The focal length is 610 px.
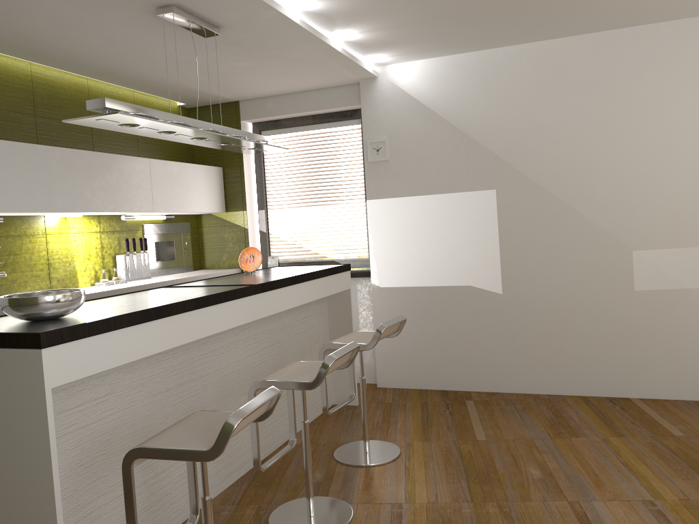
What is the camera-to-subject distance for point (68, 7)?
10.4ft

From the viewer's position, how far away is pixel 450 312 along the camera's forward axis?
16.5 ft

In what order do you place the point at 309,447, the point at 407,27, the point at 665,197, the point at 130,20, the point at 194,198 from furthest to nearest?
1. the point at 194,198
2. the point at 665,197
3. the point at 407,27
4. the point at 130,20
5. the point at 309,447

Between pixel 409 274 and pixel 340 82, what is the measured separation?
1754mm

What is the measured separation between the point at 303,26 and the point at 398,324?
1936 millimetres

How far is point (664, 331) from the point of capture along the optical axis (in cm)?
448

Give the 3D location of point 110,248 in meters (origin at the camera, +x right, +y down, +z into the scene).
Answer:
(-1.91, -0.11, 4.86)

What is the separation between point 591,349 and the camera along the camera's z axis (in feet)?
15.3

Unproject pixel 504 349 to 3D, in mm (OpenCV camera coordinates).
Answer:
(1258, 711, 4905)

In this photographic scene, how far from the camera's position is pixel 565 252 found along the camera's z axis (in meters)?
4.68

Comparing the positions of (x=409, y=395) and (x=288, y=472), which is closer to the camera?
(x=288, y=472)

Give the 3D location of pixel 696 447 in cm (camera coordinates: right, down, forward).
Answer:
(205, 110, 358)

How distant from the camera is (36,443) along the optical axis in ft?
6.81

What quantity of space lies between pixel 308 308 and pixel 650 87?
9.73ft

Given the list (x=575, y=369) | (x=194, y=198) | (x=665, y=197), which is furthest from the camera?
(x=194, y=198)

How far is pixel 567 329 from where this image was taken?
472 cm

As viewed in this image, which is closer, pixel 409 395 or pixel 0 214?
pixel 0 214

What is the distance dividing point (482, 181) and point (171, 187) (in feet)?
8.42

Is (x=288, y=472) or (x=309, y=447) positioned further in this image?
(x=288, y=472)

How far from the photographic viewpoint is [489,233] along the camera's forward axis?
4879mm

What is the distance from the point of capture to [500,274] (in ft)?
16.0

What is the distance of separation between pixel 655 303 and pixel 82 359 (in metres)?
3.97

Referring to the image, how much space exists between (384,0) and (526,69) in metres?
1.59
